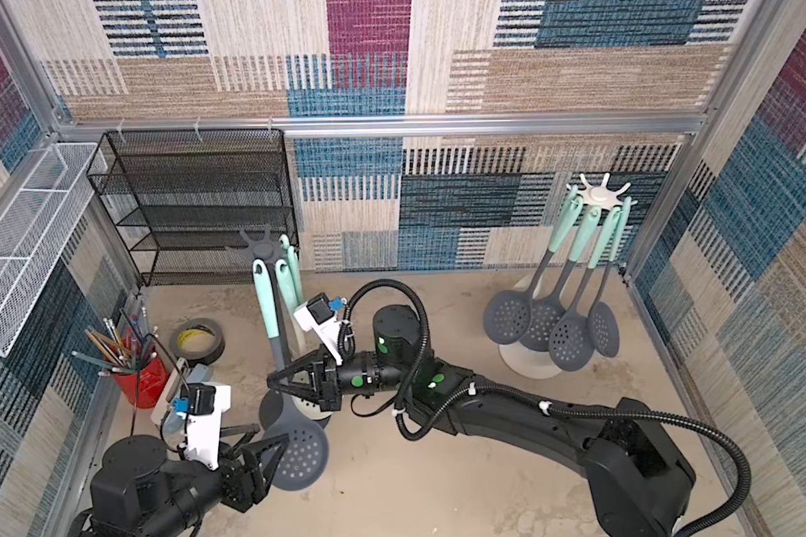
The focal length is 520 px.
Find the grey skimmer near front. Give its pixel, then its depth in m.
(603, 327), 0.955 m
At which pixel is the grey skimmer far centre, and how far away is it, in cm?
(507, 314), 97.3 cm
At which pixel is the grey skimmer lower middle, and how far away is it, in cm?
(572, 339), 93.5 cm
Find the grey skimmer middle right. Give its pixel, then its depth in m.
(544, 311), 0.957 m
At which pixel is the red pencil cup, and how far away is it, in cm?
(124, 350), 96.8 cm
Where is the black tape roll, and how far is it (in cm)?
(197, 339), 111.4 cm
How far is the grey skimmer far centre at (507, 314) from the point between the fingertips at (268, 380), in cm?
48.4
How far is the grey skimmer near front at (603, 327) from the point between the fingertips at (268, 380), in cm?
62.3
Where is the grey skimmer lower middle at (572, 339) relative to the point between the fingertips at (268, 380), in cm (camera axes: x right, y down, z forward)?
50.8, -5.1, 21.4
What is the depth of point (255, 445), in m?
0.59
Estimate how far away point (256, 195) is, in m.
1.10
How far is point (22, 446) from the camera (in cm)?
86.1
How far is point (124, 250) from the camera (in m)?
1.01
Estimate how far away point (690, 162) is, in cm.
101.5
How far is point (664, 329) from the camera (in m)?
1.15
